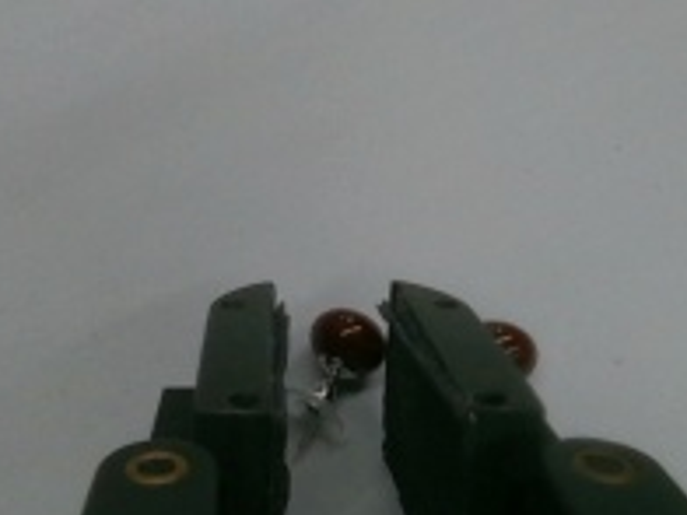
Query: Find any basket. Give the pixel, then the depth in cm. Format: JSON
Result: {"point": null, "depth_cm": null}
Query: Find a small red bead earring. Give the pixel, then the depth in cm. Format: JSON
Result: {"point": [348, 338], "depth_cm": 10.5}
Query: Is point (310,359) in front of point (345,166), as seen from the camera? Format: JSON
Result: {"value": true}
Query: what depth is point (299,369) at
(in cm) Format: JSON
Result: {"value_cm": 11.5}
